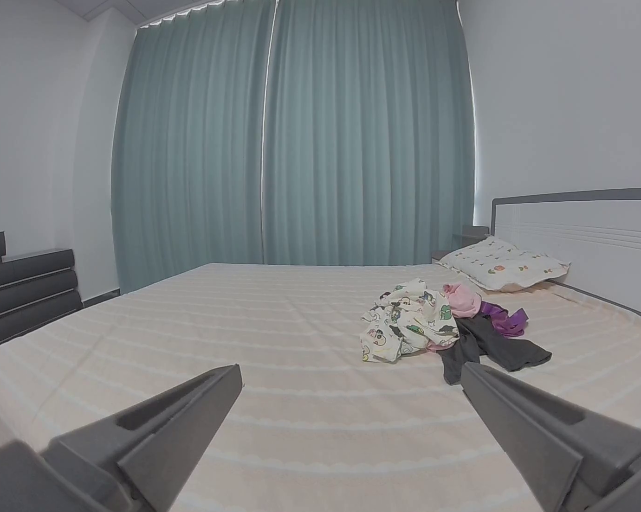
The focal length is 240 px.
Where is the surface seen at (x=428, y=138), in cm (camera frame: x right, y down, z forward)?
(82.6, -92.7, 164.6)

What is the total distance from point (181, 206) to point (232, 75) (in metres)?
1.188

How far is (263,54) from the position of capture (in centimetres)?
163.2

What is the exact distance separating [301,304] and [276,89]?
1.737 meters

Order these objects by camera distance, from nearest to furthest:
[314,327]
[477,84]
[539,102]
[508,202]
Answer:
[314,327] → [539,102] → [508,202] → [477,84]

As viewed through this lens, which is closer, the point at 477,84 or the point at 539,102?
the point at 539,102

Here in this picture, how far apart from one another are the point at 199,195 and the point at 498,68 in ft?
8.096

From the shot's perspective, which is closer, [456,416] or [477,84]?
[456,416]

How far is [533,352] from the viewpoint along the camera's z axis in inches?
15.58

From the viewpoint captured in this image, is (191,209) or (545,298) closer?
(545,298)

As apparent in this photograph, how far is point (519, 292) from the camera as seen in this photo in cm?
81.5

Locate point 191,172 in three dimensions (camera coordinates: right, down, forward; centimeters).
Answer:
(-109.8, -69.5, 186.8)

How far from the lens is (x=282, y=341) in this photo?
0.591m

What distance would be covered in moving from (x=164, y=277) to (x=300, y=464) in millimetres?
2339

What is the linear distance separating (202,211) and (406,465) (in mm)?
2108

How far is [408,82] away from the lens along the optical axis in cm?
157.3

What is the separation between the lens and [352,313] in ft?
2.479

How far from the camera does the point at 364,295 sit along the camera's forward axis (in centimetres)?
93.2

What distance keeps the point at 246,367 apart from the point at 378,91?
1.988 m

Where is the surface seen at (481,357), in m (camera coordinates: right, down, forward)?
(0.356, 0.233, 0.446)

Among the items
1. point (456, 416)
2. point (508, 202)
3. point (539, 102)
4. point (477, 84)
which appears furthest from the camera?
point (477, 84)

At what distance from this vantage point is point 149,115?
5.929ft

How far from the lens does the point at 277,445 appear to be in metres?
0.286
